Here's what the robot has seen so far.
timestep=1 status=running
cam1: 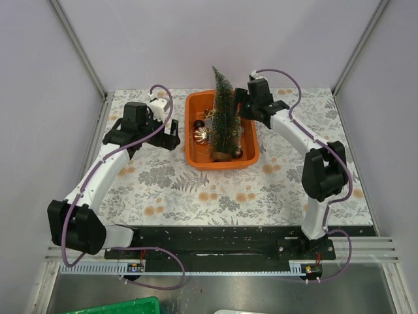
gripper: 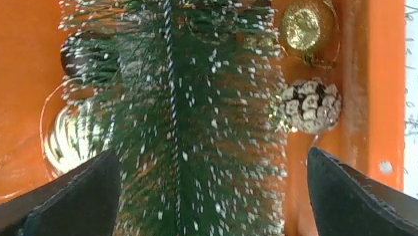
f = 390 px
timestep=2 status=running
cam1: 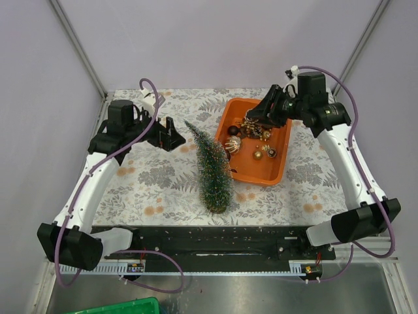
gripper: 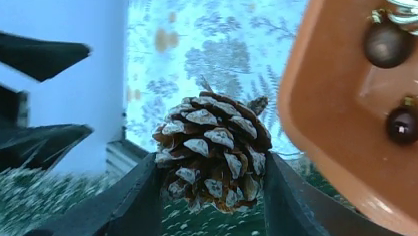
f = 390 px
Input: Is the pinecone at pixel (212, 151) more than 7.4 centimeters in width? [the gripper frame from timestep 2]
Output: no
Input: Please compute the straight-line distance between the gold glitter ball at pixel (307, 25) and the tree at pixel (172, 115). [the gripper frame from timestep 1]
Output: ~11.9 centimeters
